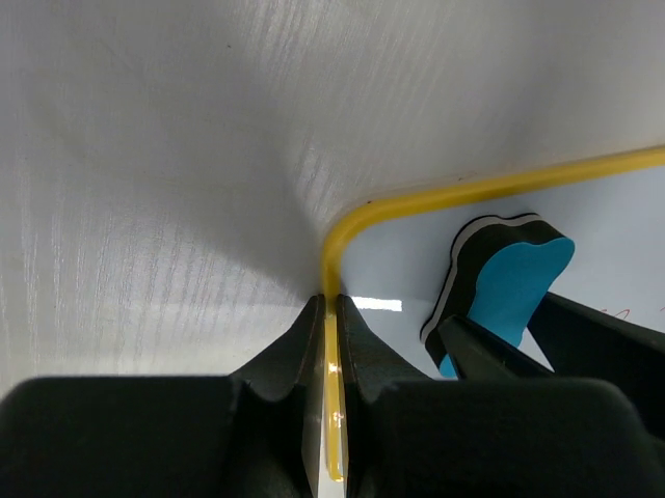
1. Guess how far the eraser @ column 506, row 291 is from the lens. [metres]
Close to 0.149 m.
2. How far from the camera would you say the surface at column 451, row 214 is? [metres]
Around 0.143 m.
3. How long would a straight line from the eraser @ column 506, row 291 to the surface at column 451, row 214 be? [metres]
About 0.036 m, straight-line.
